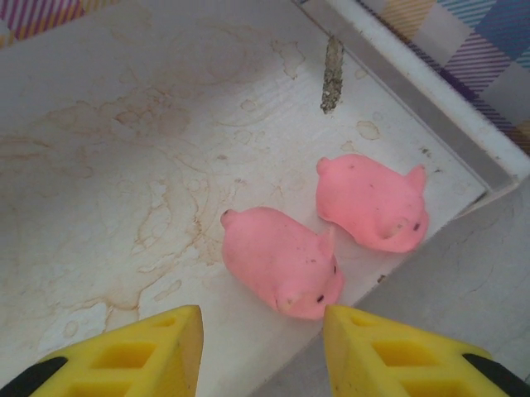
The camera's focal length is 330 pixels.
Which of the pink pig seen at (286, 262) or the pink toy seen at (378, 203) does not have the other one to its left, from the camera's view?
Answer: the pink pig
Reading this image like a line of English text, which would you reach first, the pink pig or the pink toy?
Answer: the pink pig
